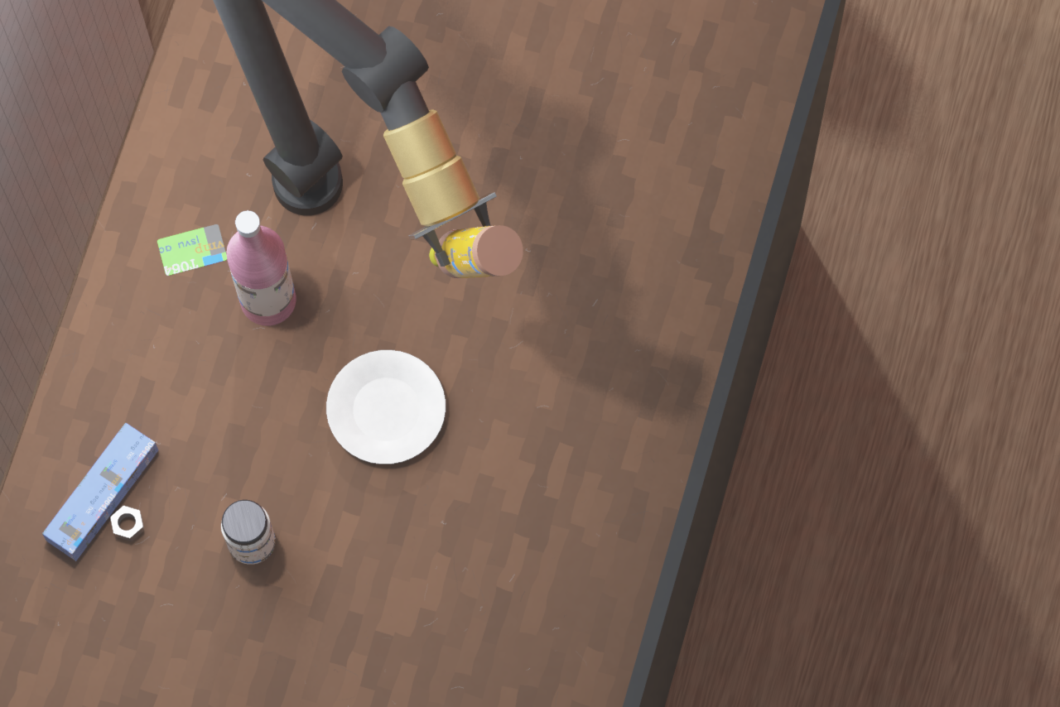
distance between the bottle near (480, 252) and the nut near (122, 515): 0.68 m
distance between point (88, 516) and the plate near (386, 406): 0.42 m
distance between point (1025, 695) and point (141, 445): 1.62 m
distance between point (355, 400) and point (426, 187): 0.46 m
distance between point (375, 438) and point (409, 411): 0.06 m
